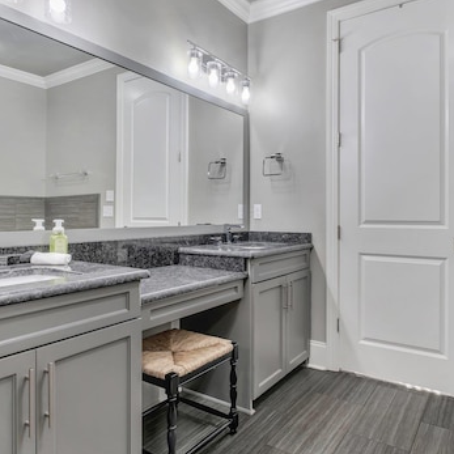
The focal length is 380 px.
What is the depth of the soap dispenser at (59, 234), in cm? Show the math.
Opposite edges: (58, 218), (58, 253)
Physical span ≈ 15.6 cm
Span in pixels = 253 - 218 = 35 px
Depth = focal length × physical span / span in pixels = 380 × 15.6 / 35 = 169.4 cm
